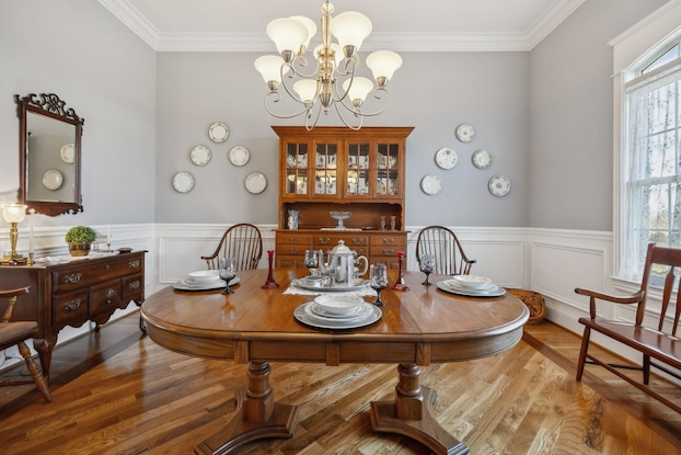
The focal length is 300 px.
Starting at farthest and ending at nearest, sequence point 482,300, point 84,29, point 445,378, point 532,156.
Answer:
point 532,156 → point 84,29 → point 445,378 → point 482,300

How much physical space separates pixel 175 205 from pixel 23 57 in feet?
6.02

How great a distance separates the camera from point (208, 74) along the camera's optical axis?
3.70 m

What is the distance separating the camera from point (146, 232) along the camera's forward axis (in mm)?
3595

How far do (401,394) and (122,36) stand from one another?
4221mm

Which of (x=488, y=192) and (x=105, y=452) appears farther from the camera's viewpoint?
(x=488, y=192)

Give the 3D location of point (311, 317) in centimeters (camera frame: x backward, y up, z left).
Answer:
(-107, -32, 10)

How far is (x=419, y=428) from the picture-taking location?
1410mm

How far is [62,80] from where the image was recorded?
8.36 ft

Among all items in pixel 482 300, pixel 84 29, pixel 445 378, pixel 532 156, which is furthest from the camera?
pixel 532 156

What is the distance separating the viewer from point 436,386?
76.5 inches

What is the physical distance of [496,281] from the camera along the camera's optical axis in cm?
366

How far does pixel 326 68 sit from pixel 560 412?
2.39 metres

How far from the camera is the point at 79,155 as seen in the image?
2719 mm

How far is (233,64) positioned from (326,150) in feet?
5.57

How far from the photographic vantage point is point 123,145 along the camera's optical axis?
3.26 metres

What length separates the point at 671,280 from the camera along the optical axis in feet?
5.98

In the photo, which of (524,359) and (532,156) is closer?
(524,359)

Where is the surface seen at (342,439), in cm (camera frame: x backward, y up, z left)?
(-146, -102, -1)

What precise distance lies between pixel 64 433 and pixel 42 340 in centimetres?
69

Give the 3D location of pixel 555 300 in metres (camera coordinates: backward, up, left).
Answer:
(-3.15, -0.77, -2.26)

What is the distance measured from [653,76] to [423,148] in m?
1.98
